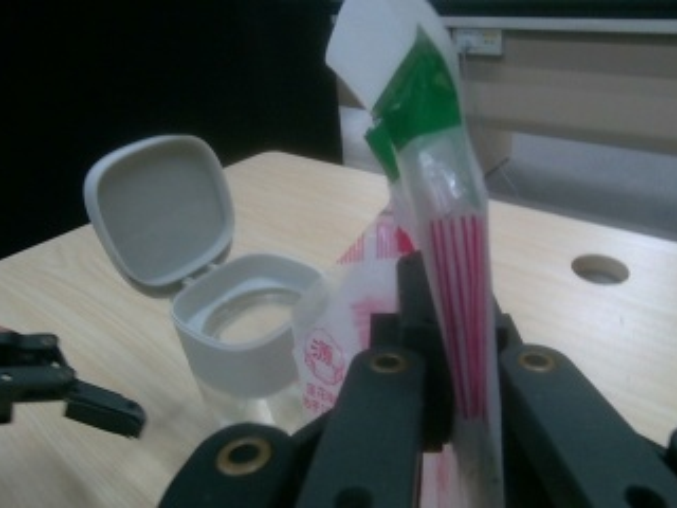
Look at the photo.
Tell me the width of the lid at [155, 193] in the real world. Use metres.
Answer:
0.074 m
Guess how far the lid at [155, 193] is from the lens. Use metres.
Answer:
0.243 m
